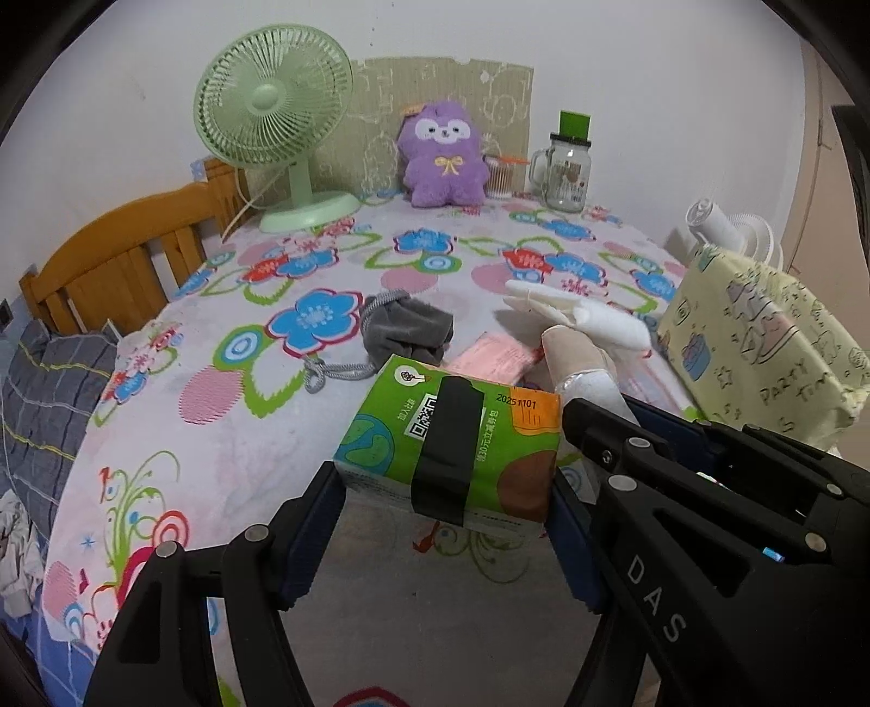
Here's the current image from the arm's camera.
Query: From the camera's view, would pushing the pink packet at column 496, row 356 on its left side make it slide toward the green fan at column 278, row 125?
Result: No
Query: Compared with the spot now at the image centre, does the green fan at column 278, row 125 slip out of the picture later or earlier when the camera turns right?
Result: Earlier
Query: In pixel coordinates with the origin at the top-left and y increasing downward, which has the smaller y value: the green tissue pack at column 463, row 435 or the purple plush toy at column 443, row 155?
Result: The purple plush toy
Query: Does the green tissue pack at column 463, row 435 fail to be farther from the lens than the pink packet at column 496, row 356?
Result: Yes
